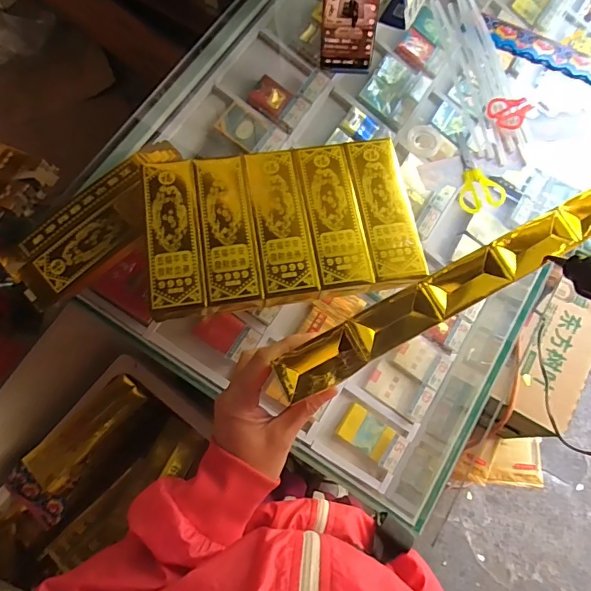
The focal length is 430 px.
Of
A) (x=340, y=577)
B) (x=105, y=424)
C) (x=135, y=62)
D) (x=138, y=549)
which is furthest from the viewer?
(x=135, y=62)

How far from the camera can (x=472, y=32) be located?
642mm

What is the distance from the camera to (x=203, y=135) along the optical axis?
0.675 m

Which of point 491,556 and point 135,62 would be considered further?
point 135,62

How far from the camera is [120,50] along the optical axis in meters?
1.709

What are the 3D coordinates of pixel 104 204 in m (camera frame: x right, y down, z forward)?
(-0.247, -0.117, 0.556)

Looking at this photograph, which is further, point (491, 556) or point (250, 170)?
point (491, 556)

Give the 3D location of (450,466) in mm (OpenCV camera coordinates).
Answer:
(173, 191, 481)

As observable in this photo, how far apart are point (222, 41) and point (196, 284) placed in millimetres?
422

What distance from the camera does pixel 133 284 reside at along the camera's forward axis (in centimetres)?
60.1

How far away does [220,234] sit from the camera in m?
0.513

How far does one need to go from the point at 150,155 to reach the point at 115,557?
47.8 cm

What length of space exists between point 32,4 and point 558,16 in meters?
1.919

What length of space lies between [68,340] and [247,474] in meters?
0.682

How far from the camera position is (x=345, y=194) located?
531 mm

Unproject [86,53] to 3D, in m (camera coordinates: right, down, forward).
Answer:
(-0.845, -0.980, 1.744)

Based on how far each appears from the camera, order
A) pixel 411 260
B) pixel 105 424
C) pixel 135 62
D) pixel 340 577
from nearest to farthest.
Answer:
pixel 340 577 → pixel 411 260 → pixel 105 424 → pixel 135 62

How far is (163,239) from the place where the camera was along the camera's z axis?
1.665 ft

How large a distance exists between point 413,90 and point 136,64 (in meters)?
1.411

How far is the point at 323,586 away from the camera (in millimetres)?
248

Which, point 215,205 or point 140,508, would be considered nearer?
point 140,508

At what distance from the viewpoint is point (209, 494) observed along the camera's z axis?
32.3 cm

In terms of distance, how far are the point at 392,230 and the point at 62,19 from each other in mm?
1916
